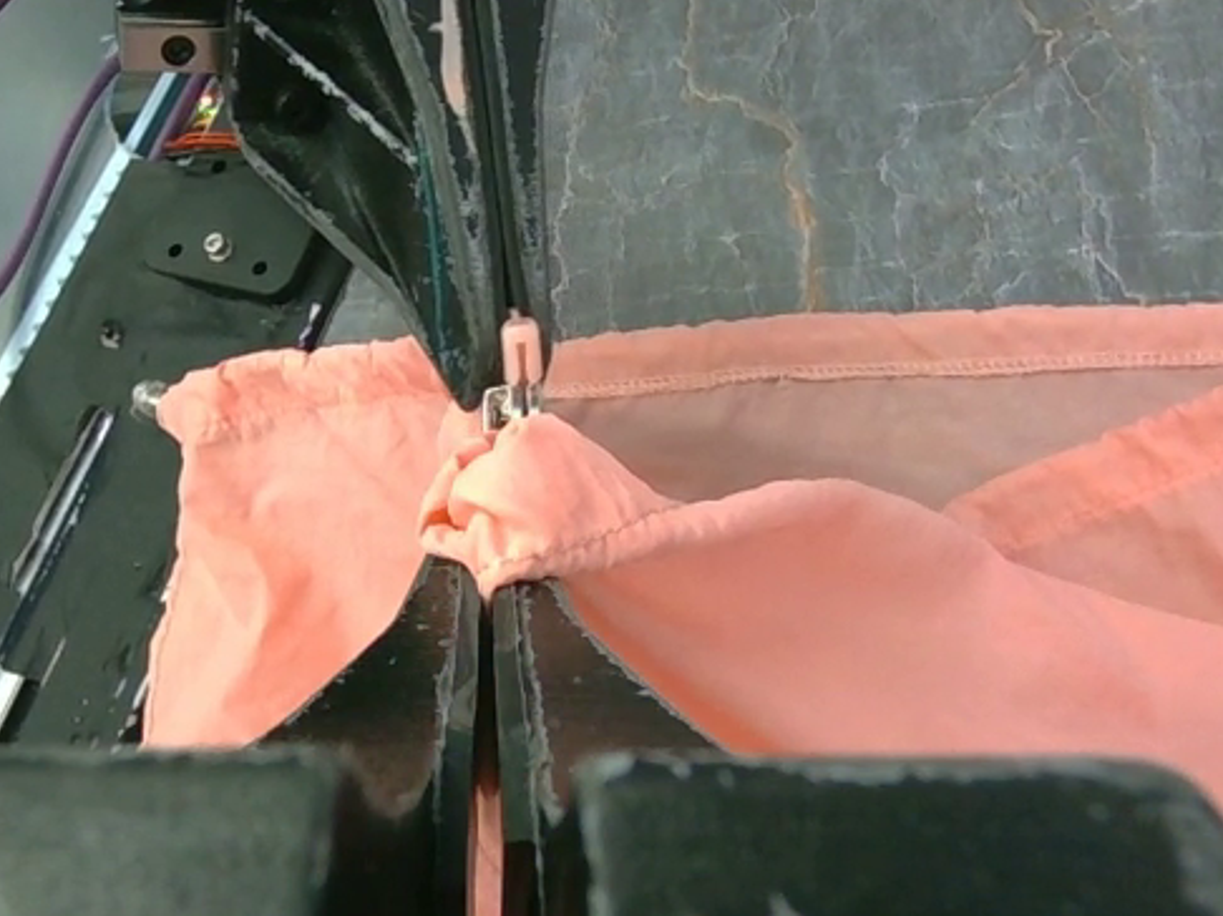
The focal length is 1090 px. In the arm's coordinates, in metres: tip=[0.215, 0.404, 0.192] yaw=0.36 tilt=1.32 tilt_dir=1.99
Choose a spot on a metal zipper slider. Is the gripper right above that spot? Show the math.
Metal zipper slider: at (527, 356)
Going straight down, the gripper lands at: (491, 556)
Offset right in the picture ≈ 0.006 m
Offset up in the picture ≈ 0.029 m
Picture right, in the arm's axes = (cos(yaw), sin(yaw)) = (cos(0.36), sin(0.36)) = (0.936, 0.352)
Picture up, in the arm's axes = (-sin(yaw), cos(yaw)) = (-0.352, 0.936)
Move = offset right × picture right + offset up × picture up = 0.006 × (0.936, 0.352) + 0.029 × (-0.352, 0.936) = (-0.005, 0.029) m
Target = tip + move = (0.215, 0.404) + (-0.005, 0.029) = (0.210, 0.433) m
Distance to move = √((-0.005)² + 0.029²) = 0.029 m
Lined up (within 0.02 m)? 0.029 ≥ 0.02, so no
